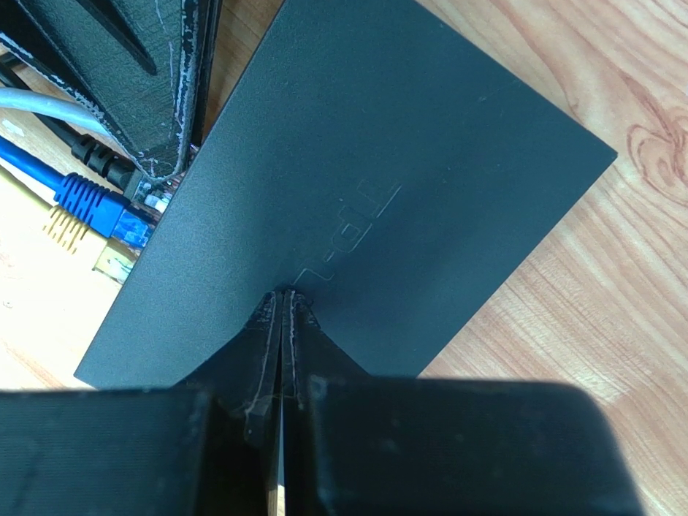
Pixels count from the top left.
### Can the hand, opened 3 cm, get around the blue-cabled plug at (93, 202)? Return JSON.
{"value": true}

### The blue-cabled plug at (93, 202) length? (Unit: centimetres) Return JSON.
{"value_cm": 3.3}

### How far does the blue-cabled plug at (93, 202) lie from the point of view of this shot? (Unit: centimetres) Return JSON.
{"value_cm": 15.4}

